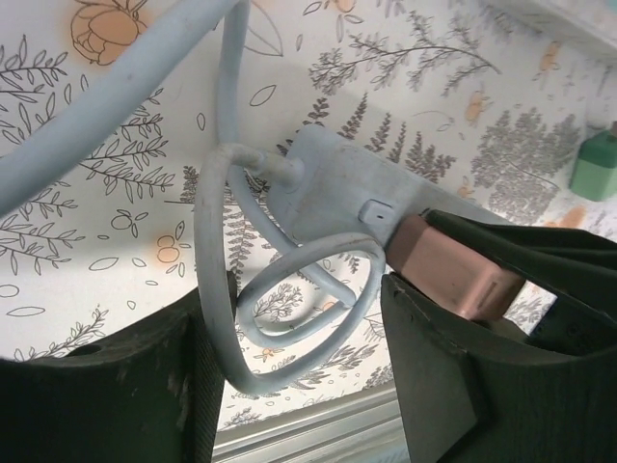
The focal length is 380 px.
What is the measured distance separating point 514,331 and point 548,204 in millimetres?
188

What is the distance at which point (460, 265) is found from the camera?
14.3cm

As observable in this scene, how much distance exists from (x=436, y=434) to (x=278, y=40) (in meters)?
0.137

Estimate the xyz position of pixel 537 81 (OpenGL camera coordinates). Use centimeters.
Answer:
(14.3, 9.3, -22.9)

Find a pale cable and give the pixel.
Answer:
(217, 289)

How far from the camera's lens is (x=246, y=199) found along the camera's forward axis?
6.19 inches

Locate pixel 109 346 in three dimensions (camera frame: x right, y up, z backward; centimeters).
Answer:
(-3.9, -2.3, -7.5)

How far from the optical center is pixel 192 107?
0.452 ft

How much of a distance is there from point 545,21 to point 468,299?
174 millimetres

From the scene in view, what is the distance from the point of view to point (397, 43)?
168 millimetres

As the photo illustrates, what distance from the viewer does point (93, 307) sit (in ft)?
0.508

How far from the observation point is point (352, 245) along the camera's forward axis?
0.141 metres

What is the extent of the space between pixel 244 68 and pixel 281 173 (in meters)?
0.042

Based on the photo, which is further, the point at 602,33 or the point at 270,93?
the point at 602,33

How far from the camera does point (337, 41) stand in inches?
6.07

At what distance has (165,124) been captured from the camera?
136 millimetres

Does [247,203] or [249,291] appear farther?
[247,203]

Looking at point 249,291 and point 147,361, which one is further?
point 249,291
